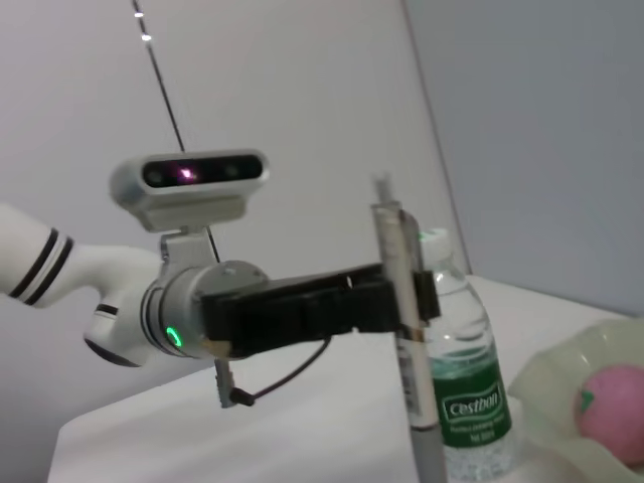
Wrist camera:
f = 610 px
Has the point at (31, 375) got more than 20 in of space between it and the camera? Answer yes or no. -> yes
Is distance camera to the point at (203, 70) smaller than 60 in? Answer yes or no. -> yes
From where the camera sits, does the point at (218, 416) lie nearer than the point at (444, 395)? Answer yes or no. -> no
